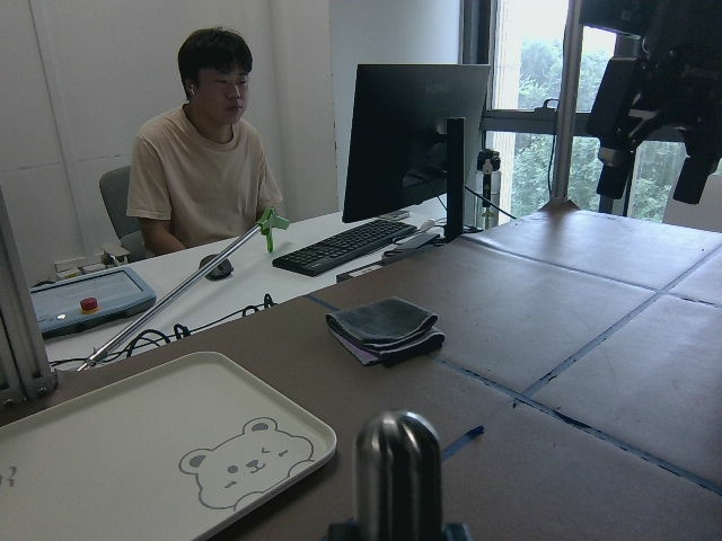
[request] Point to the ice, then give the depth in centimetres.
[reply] The camera can't see the ice from here.
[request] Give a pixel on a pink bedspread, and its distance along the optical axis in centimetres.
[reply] I can't answer that: there isn't a pink bedspread in the photo.
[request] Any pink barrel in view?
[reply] Nope.
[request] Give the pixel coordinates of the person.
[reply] 203,159
